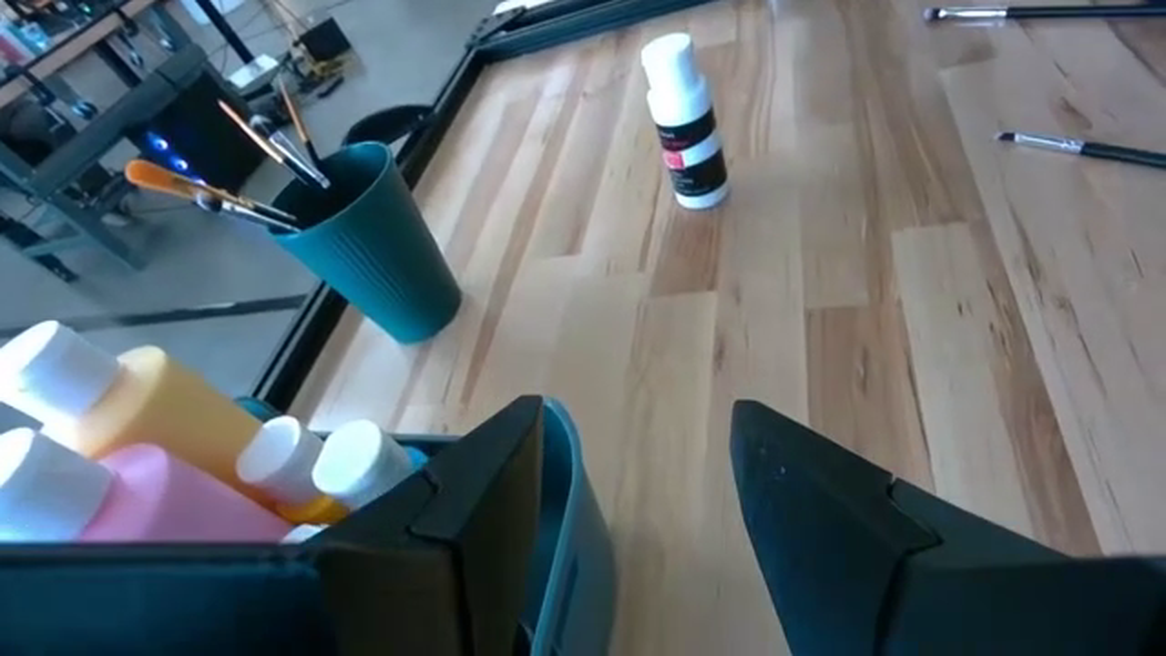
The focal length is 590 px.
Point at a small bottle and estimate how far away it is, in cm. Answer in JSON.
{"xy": [678, 84], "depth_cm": 31.0}
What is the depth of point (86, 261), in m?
3.135
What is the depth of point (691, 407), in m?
0.280
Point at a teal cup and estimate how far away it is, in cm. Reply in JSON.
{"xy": [367, 246], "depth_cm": 31.9}
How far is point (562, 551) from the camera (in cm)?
17.4
